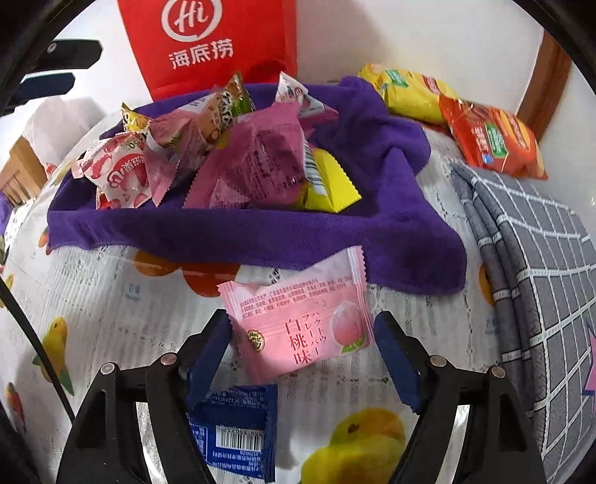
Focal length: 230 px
Depth to the point at (186, 336), please. Use centimetres. A rough figure will do.
=> Around 11 centimeters.
What is the depth value of the point at (113, 261) (centimetres)? A rough figure will do.
=> Around 13 centimeters.
From where this photo was taken, how far away is the point at (173, 218) (centimetres)? A rough figure will do.
=> Around 11 centimeters.
Estimate the camera's range to the point at (389, 346). Use centimetres. A rough figure will do.
=> Around 9 centimeters.
Work out how far the point at (186, 424) is from the camera's viewpoint. Use centimetres. A rough figure will do.
=> Around 4 centimeters.
please estimate depth for the point at (428, 327)
Use centimetres. A rough figure will do.
=> Around 11 centimeters.
Is the point at (271, 155) more than 16 centimeters from where the picture was taken? Yes or no?
=> No.
